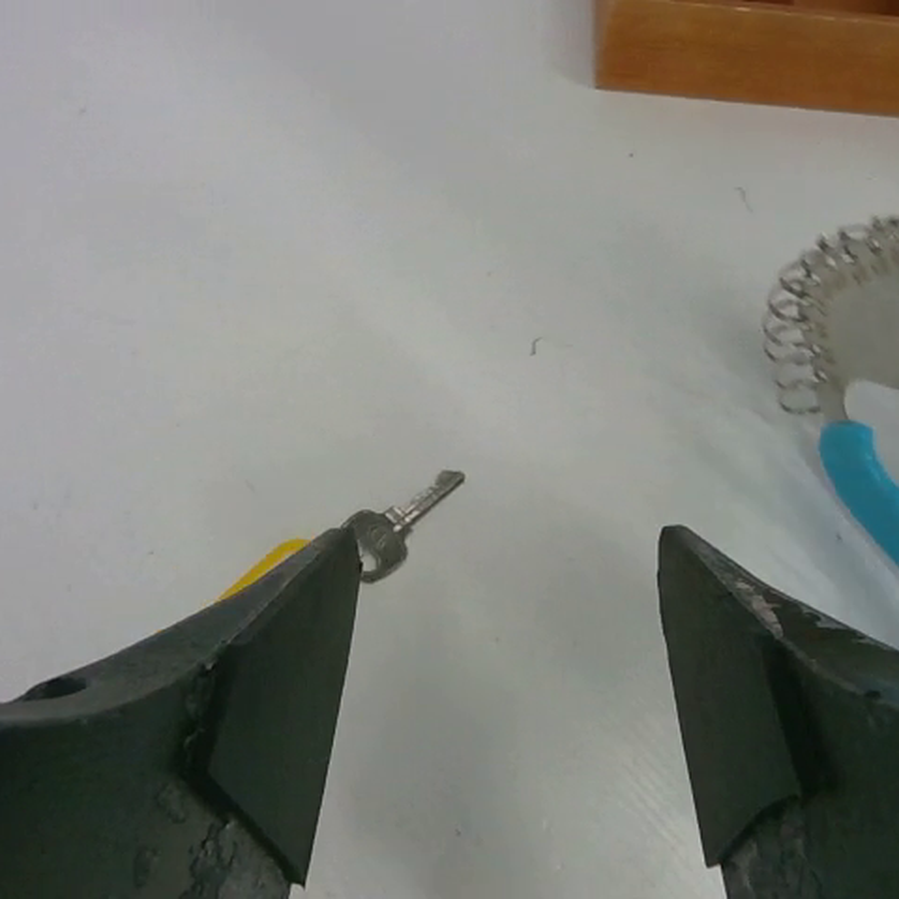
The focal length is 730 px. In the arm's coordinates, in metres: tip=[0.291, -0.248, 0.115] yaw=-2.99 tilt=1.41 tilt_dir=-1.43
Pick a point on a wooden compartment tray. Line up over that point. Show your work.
Wooden compartment tray: pixel (883, 57)
Spot straight below the gripper: (493, 664)
Error right in the picture ≈ 0.187 m
Error up in the picture ≈ 0.281 m
Picture right, in the arm's axes = (cos(yaw), sin(yaw)) = (cos(-2.99), sin(-2.99)) = (-0.989, -0.151)
Picture up, in the arm's axes = (-sin(yaw), cos(yaw)) = (0.151, -0.989)
Move = error right * picture right + error up * picture up = 0.187 * (-0.989, -0.151) + 0.281 * (0.151, -0.989) = (-0.143, -0.306) m
Goal = tip + move = (0.291, -0.248) + (-0.143, -0.306) = (0.148, -0.554) m
Length of the move = sqrt((-0.143)^2 + (-0.306)^2) = 0.338 m
Lined up already (within 0.02 m)? 0.338 >= 0.02, so no
